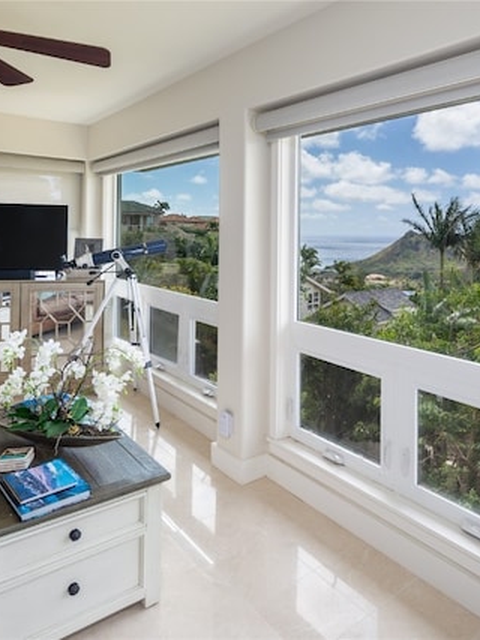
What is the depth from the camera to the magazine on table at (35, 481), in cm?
161.7
